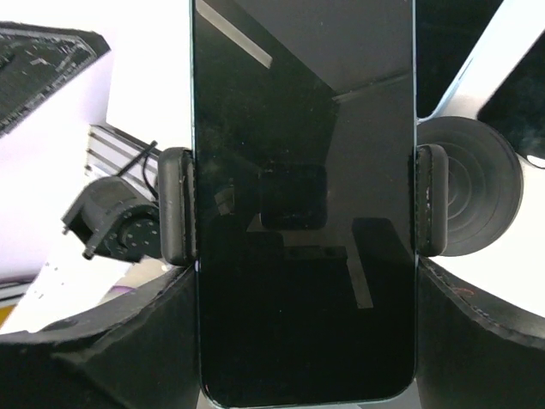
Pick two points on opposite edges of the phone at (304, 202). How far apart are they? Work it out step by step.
Real size ≈ 6.5 cm
Opposite edges: (196, 204), (412, 202)
Apparent size = √((412 - 196)² + (204 - 202)²) = 216 px
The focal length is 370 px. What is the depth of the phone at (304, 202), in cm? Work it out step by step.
Distance from the camera = focal length · real size / apparent size = 370 · 6.5 / 216 = 11.1 cm
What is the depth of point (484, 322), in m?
0.075
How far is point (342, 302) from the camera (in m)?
0.114
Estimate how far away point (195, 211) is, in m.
0.110
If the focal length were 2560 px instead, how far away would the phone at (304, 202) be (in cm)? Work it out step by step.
Distance from the camera = focal length · real size / apparent size = 2560 · 6.5 / 216 = 77.0 cm
